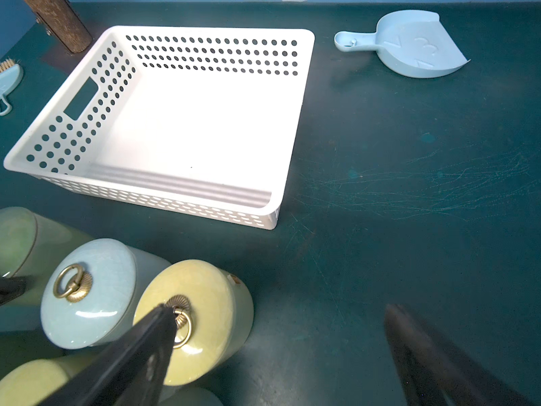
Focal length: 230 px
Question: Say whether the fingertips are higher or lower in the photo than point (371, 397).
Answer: Higher

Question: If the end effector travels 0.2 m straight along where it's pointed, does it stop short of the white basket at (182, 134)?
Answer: Yes

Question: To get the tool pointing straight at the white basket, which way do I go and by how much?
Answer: Left by 0.156 m and up by 0.003 m

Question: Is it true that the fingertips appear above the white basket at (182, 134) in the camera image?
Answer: No

